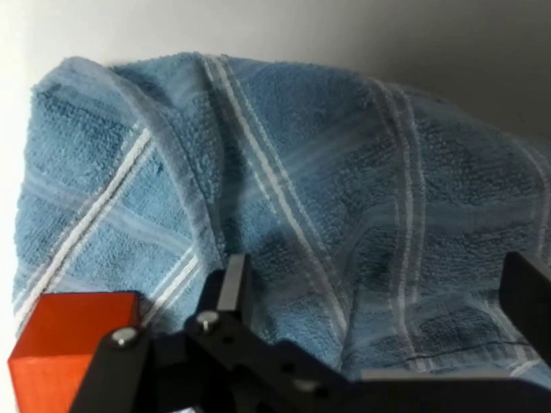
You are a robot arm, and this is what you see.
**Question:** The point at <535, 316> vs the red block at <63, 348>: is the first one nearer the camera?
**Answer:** yes

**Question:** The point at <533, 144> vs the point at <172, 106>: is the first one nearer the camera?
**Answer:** no

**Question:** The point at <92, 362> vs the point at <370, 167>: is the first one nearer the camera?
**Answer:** yes

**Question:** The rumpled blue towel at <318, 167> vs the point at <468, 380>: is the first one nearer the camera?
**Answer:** no

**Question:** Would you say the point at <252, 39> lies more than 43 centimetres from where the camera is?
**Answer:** no

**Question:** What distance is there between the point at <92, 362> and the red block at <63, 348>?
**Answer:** roughly 12.8 centimetres

